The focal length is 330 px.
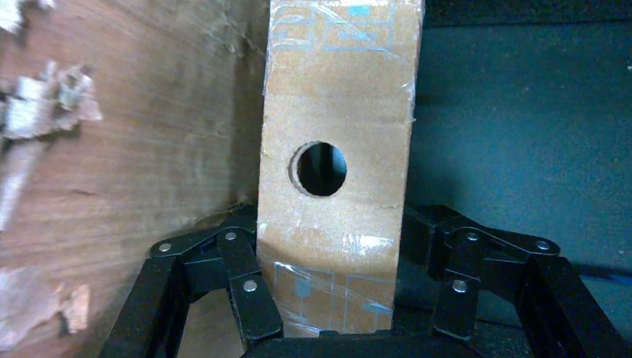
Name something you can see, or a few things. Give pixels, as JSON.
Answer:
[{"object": "cardboard box", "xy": [337, 163]}]

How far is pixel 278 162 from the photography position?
123 mm

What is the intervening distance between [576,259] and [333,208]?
18.4 cm

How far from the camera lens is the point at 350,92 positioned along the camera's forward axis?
116 mm

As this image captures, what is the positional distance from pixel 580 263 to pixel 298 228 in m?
0.195

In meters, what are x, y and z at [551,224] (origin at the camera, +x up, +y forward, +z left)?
(-0.029, 0.207, -0.150)

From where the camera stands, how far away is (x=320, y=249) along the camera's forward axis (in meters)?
0.121

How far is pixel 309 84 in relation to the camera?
4.69 inches

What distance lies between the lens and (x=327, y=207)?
0.120 metres

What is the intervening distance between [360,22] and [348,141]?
41mm

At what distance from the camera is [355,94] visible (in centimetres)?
11.6

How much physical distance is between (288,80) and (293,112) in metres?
0.012

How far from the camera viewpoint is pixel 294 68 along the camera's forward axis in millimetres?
120

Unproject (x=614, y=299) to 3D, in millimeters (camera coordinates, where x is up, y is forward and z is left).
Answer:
(-74, 200, -184)

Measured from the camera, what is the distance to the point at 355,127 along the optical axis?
0.117 meters
